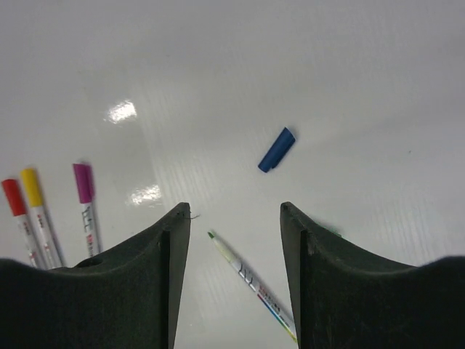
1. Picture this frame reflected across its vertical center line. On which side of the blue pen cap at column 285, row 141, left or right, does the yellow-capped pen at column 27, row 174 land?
right
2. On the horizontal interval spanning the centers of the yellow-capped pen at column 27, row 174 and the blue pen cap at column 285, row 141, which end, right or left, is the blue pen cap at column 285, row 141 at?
right
